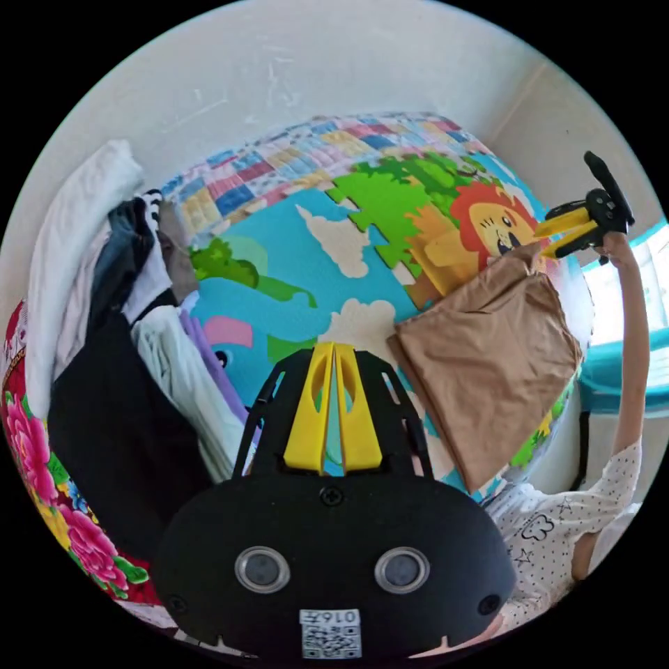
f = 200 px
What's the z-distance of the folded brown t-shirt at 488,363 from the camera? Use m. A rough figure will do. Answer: 0.29 m
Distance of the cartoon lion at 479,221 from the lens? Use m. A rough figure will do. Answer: 0.36 m
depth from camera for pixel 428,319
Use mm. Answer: 303 mm
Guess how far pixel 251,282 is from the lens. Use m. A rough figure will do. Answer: 0.33 m
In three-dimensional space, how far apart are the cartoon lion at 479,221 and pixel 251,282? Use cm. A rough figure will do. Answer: 55 cm
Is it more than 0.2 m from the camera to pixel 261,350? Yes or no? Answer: yes
